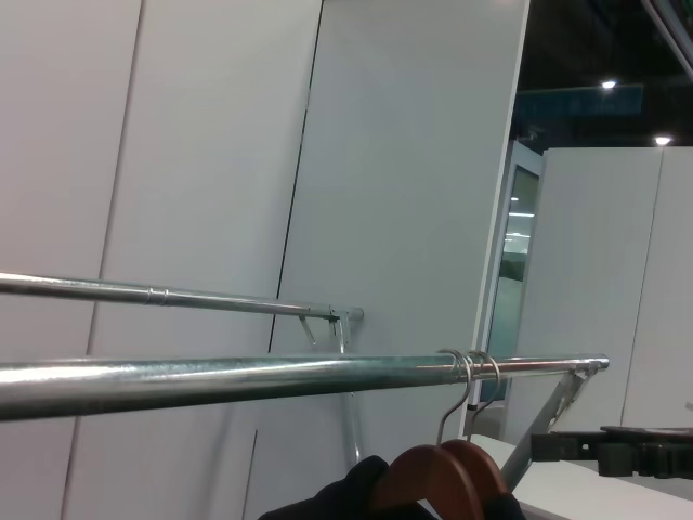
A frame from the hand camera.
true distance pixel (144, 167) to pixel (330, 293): 15.4 inches
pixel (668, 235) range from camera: 88.0 inches
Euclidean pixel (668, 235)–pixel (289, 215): 60.3 inches
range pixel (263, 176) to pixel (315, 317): 10.7 inches
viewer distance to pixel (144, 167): 38.9 inches
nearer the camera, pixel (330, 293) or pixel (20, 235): pixel (20, 235)
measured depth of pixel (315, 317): 45.7 inches
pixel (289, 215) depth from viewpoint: 49.7 inches
